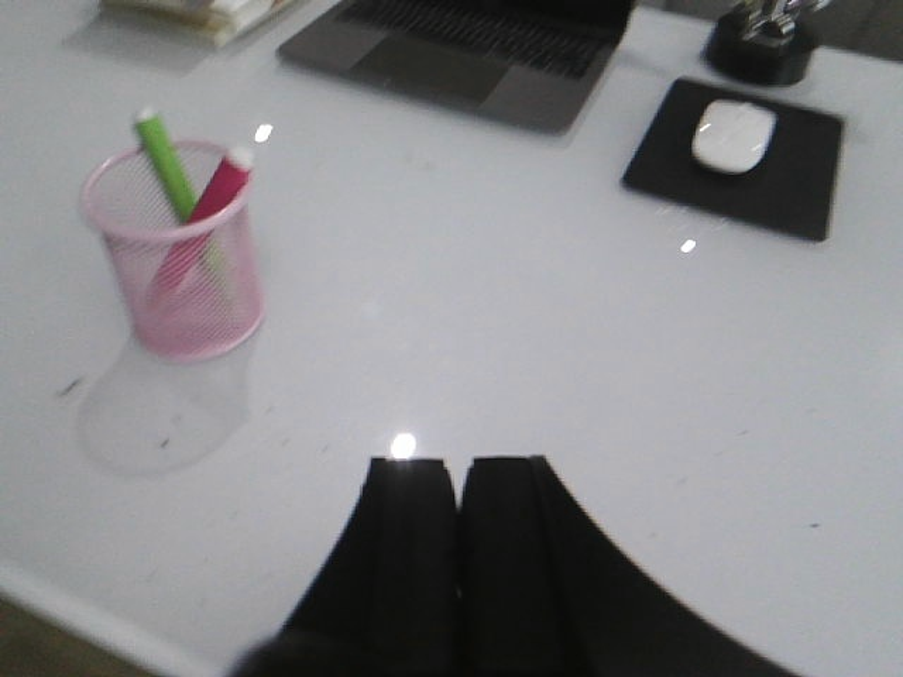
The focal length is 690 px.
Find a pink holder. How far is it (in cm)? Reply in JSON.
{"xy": [195, 318], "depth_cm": 41.1}
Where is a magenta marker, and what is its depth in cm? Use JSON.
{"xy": [230, 177], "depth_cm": 38.2}
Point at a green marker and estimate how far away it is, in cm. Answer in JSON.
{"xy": [148, 126], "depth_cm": 39.8}
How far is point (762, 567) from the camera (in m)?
0.354
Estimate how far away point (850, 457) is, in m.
0.402
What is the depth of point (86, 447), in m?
0.387
